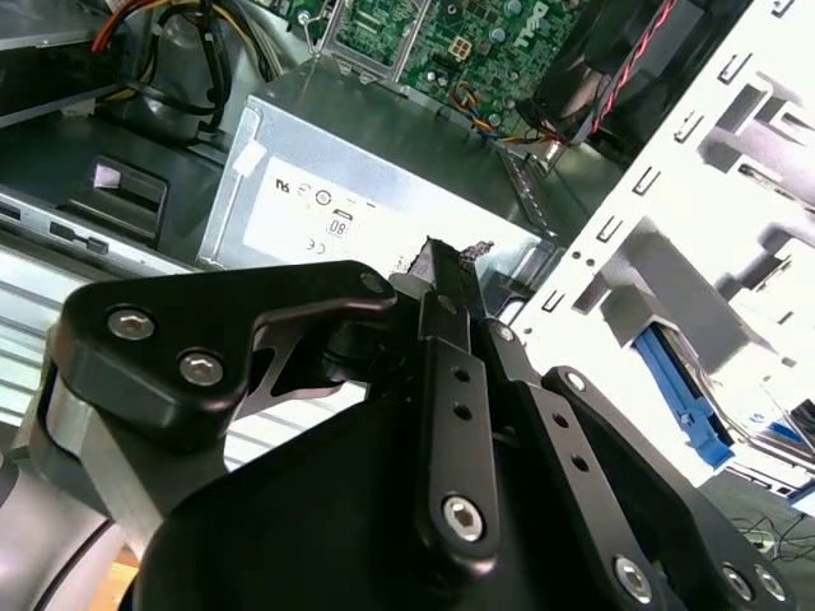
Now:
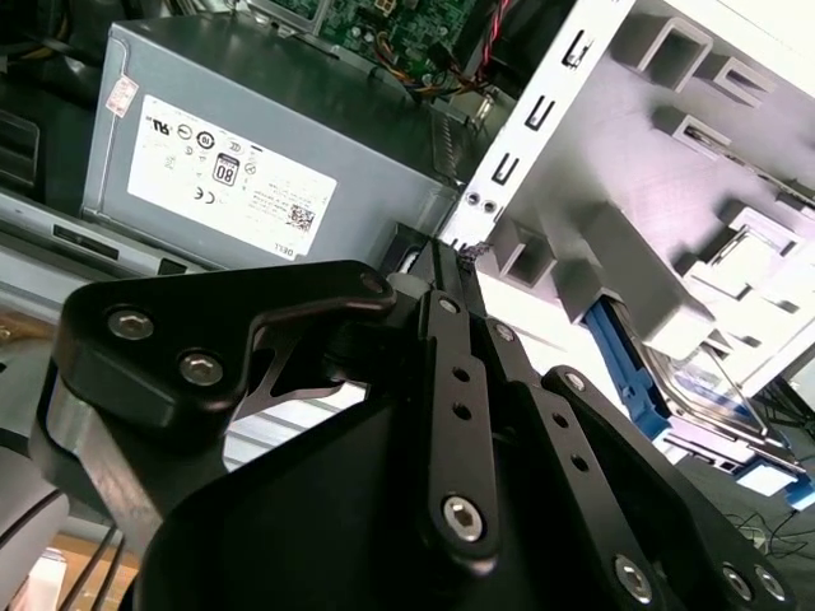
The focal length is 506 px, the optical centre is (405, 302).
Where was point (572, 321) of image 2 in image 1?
[622, 346]
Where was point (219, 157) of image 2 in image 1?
[334, 212]
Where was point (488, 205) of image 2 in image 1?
[589, 261]
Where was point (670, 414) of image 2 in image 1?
[732, 442]
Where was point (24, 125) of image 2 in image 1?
[154, 183]
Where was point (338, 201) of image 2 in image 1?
hidden
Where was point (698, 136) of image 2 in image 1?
[751, 174]
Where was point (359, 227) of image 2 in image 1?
hidden
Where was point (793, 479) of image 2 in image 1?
out of view
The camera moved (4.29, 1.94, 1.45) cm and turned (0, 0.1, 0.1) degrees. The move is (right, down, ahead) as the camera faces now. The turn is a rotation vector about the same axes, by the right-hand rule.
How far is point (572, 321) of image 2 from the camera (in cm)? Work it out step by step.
Match in image 1: (622, 346)
Lens distortion: small
Without the rotation = (622, 346) rotated by (0, -0.1, -0.1) degrees = (621, 346)
Shift in x = 621 - 572 = 49 px
Pixels from centre = 621 - 405 = 216 px
Depth = (focal length * move right - pixels from centre * move ahead) / shift = (506 * 4.29 - 216 * 1.45) / 49 = (2170.74 - 313.2) / 49 = 1857.54 / 49 = 37.9 cm
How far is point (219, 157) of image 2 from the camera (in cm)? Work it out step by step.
Match in image 1: (334, 212)
Lens distortion: small
Without the rotation = (334, 212) rotated by (0, -0.1, -0.1) degrees = (333, 212)
Shift in x = 333 - 219 = 114 px
Pixels from centre = 333 - 405 = -72 px
Depth = (focal length * move right - pixels from centre * move ahead) / shift = (506 * 4.29 - (-72) * 1.45) / 114 = (2170.74 - (-104.4)) / 114 = 2275.14 / 114 = 20.0 cm
